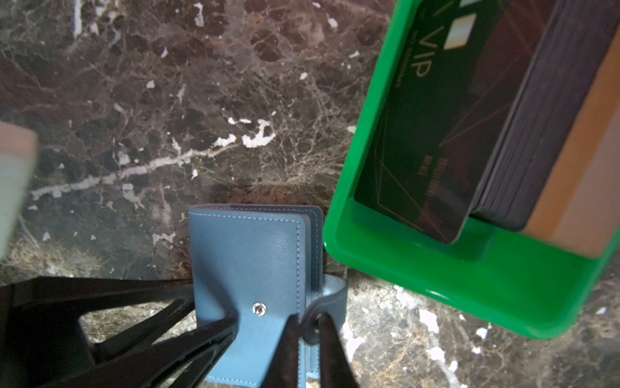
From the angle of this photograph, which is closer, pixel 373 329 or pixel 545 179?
pixel 545 179

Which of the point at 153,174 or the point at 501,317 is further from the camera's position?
the point at 153,174

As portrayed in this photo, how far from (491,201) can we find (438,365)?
0.107m

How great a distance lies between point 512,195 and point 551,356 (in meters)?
0.111

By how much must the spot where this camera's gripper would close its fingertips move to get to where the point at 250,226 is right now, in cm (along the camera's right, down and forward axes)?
(-2.9, -3.8, 2.1)

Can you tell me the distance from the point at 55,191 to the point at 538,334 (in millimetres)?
294

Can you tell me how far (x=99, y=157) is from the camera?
15.3 cm

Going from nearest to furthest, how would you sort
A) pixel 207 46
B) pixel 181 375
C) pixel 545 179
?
pixel 545 179 → pixel 181 375 → pixel 207 46

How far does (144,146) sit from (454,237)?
18.3cm

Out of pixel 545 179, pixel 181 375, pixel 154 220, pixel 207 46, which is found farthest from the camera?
pixel 154 220

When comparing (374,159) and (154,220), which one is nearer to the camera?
(374,159)

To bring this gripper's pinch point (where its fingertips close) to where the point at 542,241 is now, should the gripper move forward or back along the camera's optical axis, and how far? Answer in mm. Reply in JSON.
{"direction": "back", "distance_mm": 17}

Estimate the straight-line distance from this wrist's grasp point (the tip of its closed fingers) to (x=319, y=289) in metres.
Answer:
0.028

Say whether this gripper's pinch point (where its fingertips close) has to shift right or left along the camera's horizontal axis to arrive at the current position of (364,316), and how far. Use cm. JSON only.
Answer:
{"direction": "right", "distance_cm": 3.6}

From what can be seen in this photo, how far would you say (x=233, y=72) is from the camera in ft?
0.426

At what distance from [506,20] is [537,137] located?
40 millimetres

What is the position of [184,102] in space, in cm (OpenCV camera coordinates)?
(-7.8, -5.8, 13.7)

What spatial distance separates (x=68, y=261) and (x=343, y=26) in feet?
0.824

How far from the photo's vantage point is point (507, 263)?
104 mm

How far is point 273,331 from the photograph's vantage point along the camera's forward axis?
121mm

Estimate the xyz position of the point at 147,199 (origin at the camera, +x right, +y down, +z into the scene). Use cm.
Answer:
(-11.2, -0.1, 15.1)

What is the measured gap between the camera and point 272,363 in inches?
2.60

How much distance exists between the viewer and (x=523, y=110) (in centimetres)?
7.2

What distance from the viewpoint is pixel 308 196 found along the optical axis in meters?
0.131

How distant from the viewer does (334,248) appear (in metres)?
0.089

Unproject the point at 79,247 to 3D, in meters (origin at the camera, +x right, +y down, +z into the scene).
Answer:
(-0.175, 0.033, 0.166)

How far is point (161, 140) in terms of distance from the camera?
14.3cm
